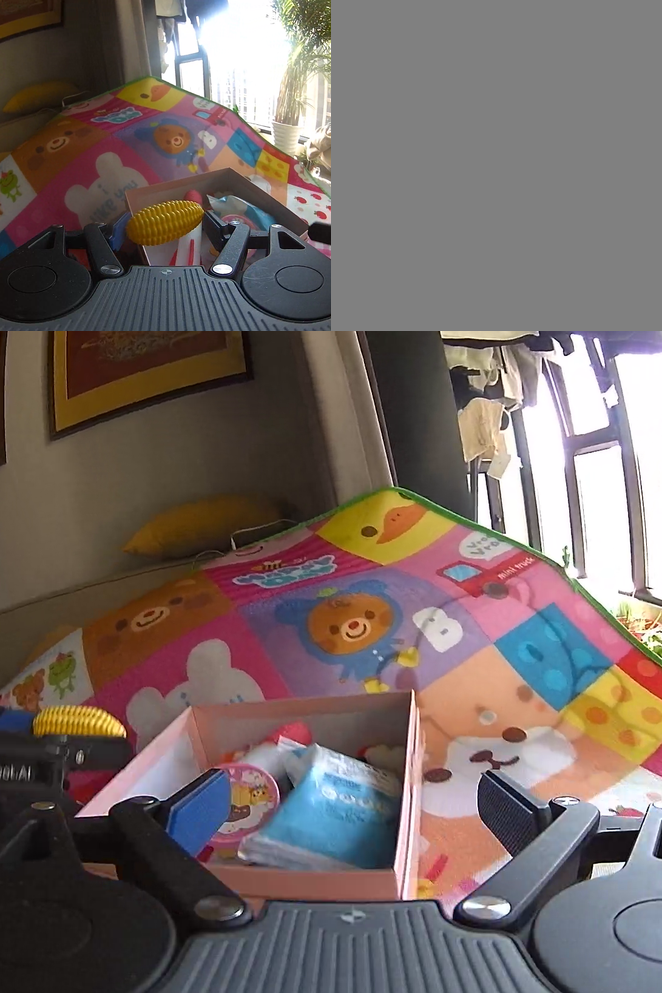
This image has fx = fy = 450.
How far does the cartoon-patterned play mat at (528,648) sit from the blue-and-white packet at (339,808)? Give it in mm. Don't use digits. two hundred ninety-nine millimetres
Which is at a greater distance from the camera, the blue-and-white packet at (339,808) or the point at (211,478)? the point at (211,478)
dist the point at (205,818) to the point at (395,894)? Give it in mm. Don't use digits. one hundred two millimetres
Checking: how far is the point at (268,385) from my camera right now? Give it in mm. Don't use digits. one thousand one hundred sixty millimetres
